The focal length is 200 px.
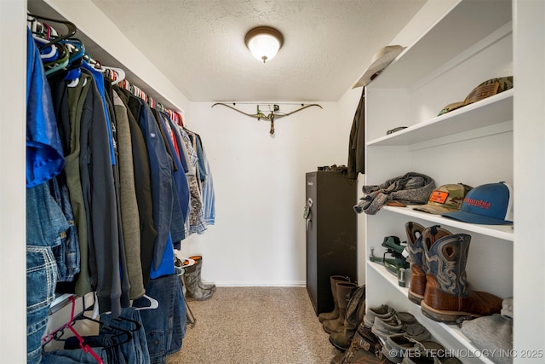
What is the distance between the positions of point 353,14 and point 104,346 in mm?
2159

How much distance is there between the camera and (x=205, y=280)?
2.47m

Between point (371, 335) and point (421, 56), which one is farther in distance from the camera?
point (371, 335)

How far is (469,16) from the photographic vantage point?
69 centimetres

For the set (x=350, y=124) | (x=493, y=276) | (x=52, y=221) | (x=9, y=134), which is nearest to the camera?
(x=9, y=134)

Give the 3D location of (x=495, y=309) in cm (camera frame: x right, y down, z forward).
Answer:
(79, 45, 71)

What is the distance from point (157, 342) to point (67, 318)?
0.47 metres

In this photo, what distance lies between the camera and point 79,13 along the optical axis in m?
1.06

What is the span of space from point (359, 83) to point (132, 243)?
1400mm

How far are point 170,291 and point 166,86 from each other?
180 cm

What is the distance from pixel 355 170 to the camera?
1.69 m

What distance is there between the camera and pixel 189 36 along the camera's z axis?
138cm

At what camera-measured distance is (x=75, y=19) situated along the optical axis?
1.03 m

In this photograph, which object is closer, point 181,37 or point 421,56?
point 421,56

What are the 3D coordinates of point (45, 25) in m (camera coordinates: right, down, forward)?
(-0.76, -0.53, 0.67)

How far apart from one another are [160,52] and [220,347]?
2337 millimetres

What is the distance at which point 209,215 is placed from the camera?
189cm

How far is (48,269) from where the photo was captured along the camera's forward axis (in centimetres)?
57

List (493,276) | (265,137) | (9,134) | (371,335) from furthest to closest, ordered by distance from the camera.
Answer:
(265,137) > (371,335) > (493,276) > (9,134)

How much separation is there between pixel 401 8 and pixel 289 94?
124cm

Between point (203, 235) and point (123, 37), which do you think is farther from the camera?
point (203, 235)

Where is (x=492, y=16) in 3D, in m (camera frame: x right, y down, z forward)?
(0.77, -0.58, 0.70)

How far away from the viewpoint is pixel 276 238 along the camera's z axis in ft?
8.16
